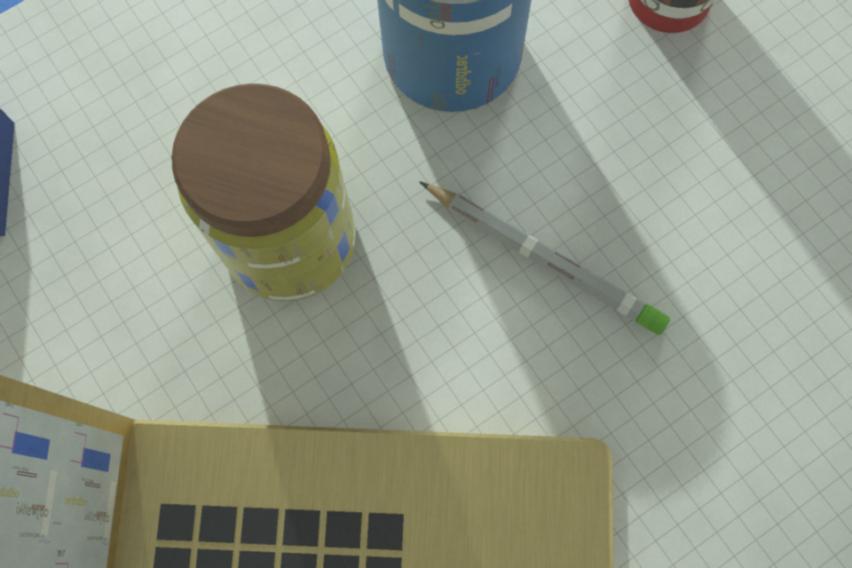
From where this photo was taken, how far away is the pencil at x=552, y=260?
Answer: ~46.5 cm
Which is nearer to us in this shot, point x=446, y=500 or the jar at x=265, y=190?
Answer: the jar at x=265, y=190
Range to point x=322, y=117?
Answer: ~49.9 cm
For this image, determine the depth of point x=823, y=169.
Answer: ~48.7 cm
Estimate depth: point x=608, y=542.
Answer: ~42.6 cm
Estimate how far from the lens point x=222, y=450 is.
Answer: ~44.0 cm
